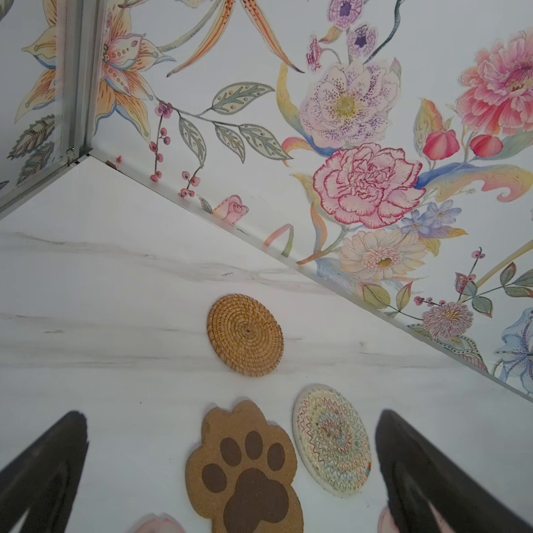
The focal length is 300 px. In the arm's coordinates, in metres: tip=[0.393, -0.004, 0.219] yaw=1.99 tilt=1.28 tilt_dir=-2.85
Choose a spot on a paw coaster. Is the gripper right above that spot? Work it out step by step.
Paw coaster: at (240, 469)
Going straight down, the gripper lands at: (119, 519)
Offset right in the image: about 0.101 m
Offset up in the image: about 0.038 m
Image right, in the arm's axes = (cos(yaw), sin(yaw)) = (cos(1.99), sin(1.99)) = (-0.407, 0.913)
Image up, in the arm's axes = (-sin(yaw), cos(yaw)) = (-0.913, -0.407)
Move = offset right * image right + offset up * image up = 0.101 * (-0.407, 0.913) + 0.038 * (-0.913, -0.407) = (-0.076, 0.077) m
Target = tip + move = (0.393, -0.004) + (-0.076, 0.077) = (0.317, 0.073) m
Distance to move = sqrt((-0.076)^2 + 0.077^2) = 0.108 m
Lined up (within 0.02 m)? 0.108 >= 0.02, so no
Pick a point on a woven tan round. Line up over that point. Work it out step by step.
Woven tan round: at (246, 336)
Going straight down, the gripper lands at: (119, 519)
Offset right in the image: about 0.114 m
Offset up in the image: about 0.175 m
Image right, in the arm's axes = (cos(yaw), sin(yaw)) = (cos(1.99), sin(1.99)) = (-0.407, 0.913)
Image up, in the arm's axes = (-sin(yaw), cos(yaw)) = (-0.913, -0.407)
Move = offset right * image right + offset up * image up = 0.114 * (-0.407, 0.913) + 0.175 * (-0.913, -0.407) = (-0.206, 0.033) m
Target = tip + move = (0.393, -0.004) + (-0.206, 0.033) = (0.187, 0.029) m
Distance to move = sqrt((-0.206)^2 + 0.033^2) = 0.209 m
Lined up to begin with (within 0.02 m)? 0.209 >= 0.02, so no
